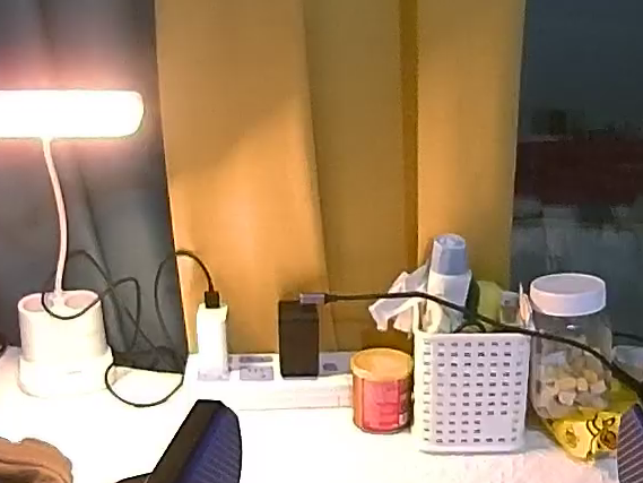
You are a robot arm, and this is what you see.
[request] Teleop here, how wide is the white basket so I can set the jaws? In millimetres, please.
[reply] 95
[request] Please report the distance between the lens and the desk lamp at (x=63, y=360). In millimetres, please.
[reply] 640
